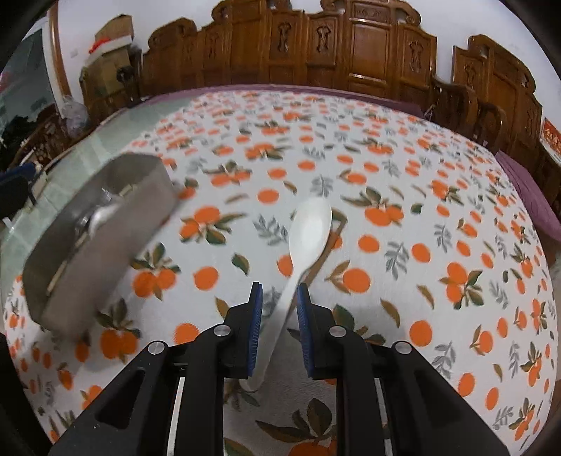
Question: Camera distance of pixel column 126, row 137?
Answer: 41.1 cm

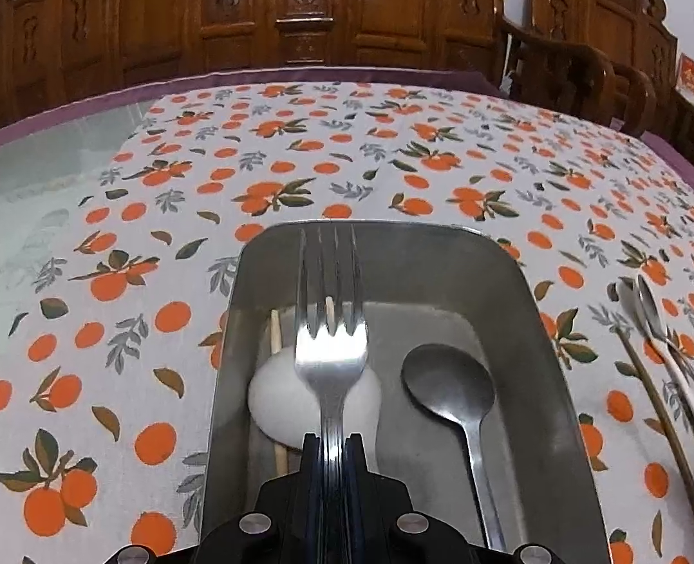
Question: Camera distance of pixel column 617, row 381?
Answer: 18.9 cm

